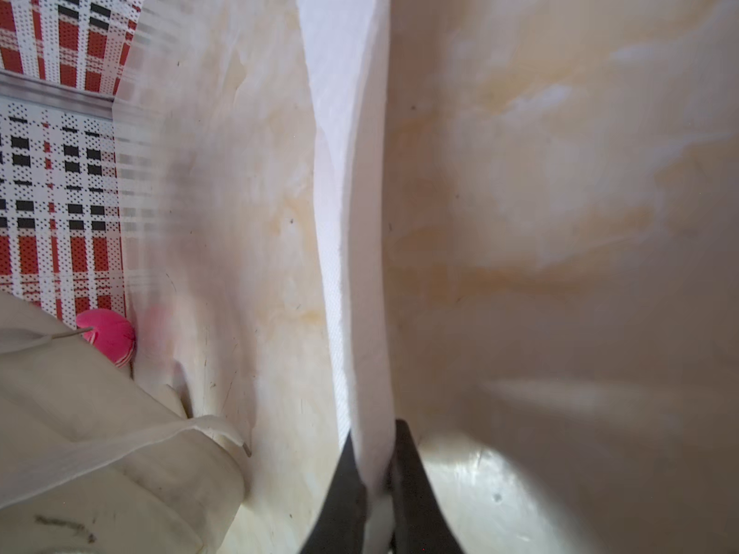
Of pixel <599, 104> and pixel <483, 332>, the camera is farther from pixel <483, 332>.
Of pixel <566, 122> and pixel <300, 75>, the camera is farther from pixel <300, 75>.
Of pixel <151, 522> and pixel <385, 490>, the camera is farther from pixel <151, 522>.
